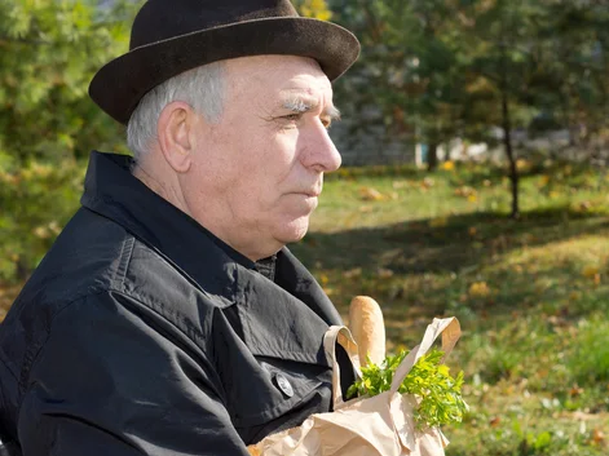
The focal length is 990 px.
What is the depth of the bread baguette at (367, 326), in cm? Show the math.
Opposite edges: (364, 295), (371, 362)
Physical size ≈ 16.7 cm
Size in the image = √((371 - 364)² + (362 - 295)²) = 67 px
Distance from the camera = focal length · physical size / size in the image = 990 · 16.7 / 67 = 246.8 cm
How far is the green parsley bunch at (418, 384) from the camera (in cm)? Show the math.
Opposite edges: (346, 394), (463, 394)
Physical size ≈ 24.9 cm
Size in the image = 463 - 346 = 117 px
Distance from the camera = focal length · physical size / size in the image = 990 · 24.9 / 117 = 210.7 cm
